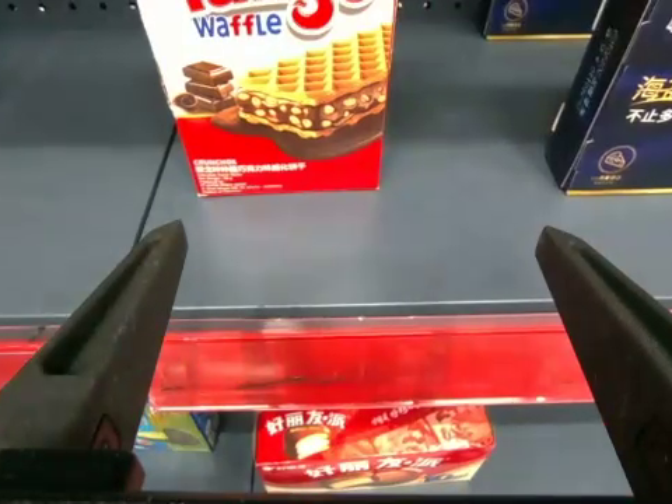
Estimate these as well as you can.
> Judging by depth only, is pixel (53, 164) nearer to the viewer than the blue box at (671, 91)? True or false?
False
> Check the photo: how much farther is pixel (86, 21) than pixel (492, 363)?
Roughly 0.167m
> What depth does the camera see pixel (270, 48) at?
Roughly 0.188m
> Quick one: depth of the waffle box at (282, 91)?
Roughly 0.203m
